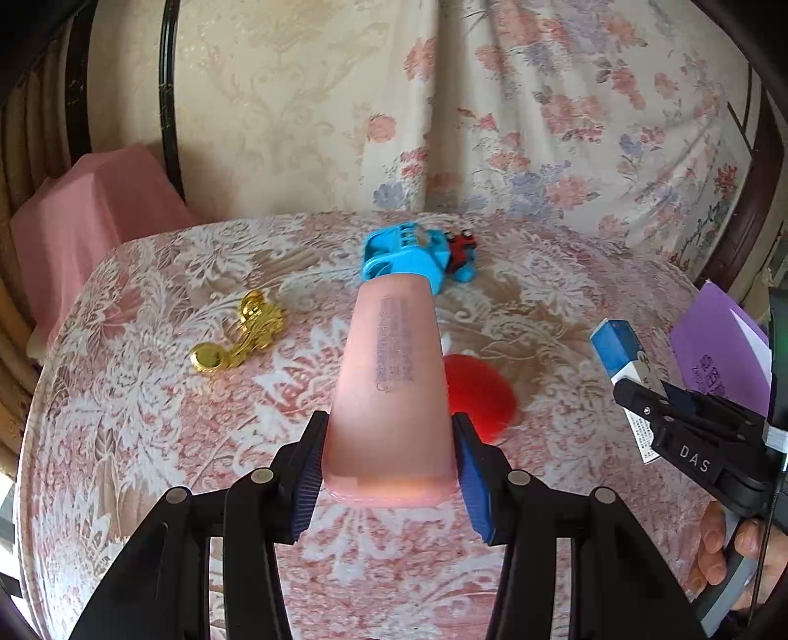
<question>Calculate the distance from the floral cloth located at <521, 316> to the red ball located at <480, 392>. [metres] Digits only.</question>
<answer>0.155</answer>
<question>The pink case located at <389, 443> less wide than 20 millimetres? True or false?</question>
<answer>False.</answer>
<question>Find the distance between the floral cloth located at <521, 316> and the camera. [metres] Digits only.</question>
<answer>0.291</answer>
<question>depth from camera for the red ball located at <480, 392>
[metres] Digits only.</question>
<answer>0.171</answer>
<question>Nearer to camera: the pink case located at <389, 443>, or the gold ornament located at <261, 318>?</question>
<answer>pink case</answer>
